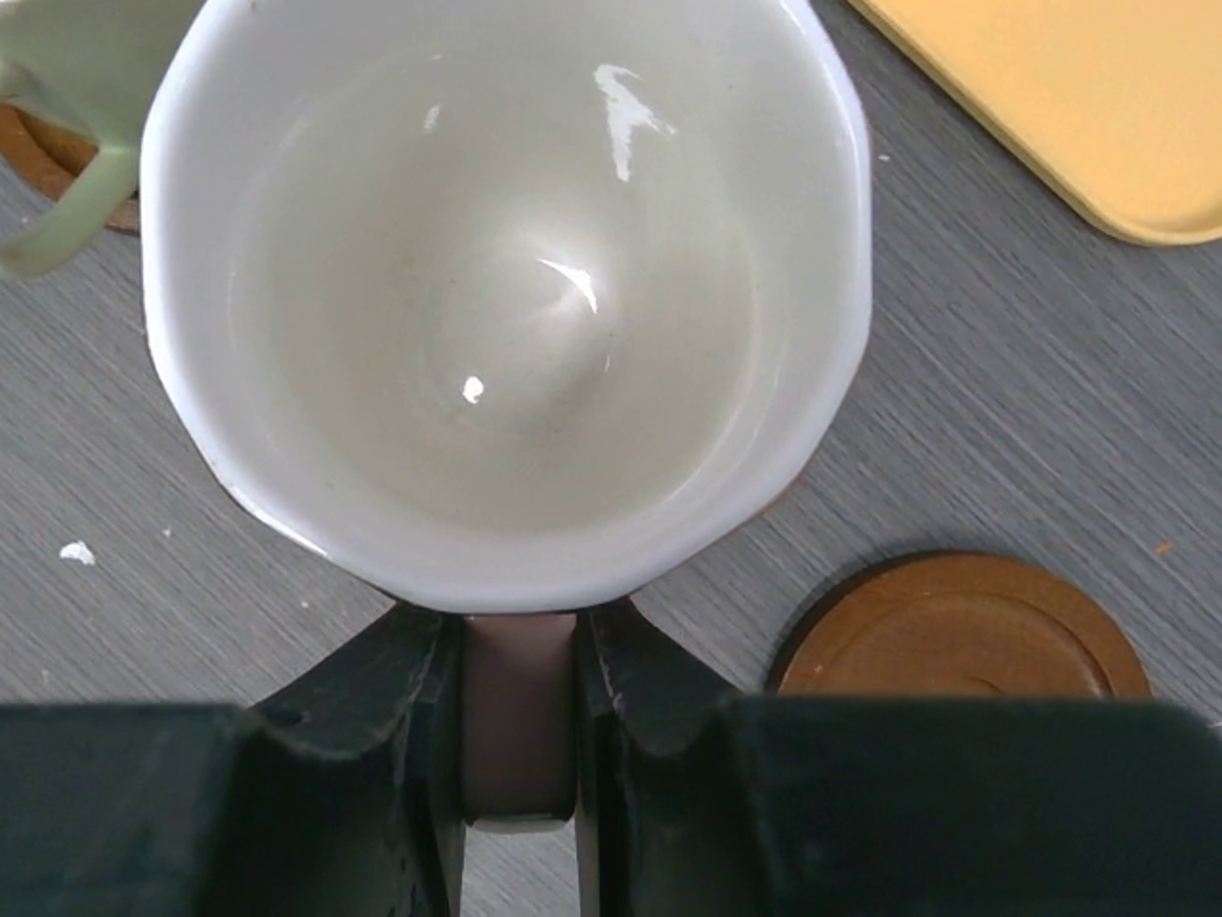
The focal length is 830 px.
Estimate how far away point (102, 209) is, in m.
0.19
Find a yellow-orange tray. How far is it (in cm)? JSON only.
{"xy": [1167, 104], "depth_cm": 23.2}
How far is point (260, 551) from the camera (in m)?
0.24
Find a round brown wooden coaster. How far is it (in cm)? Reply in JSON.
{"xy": [970, 625], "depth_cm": 22.9}
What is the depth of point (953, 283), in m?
0.24
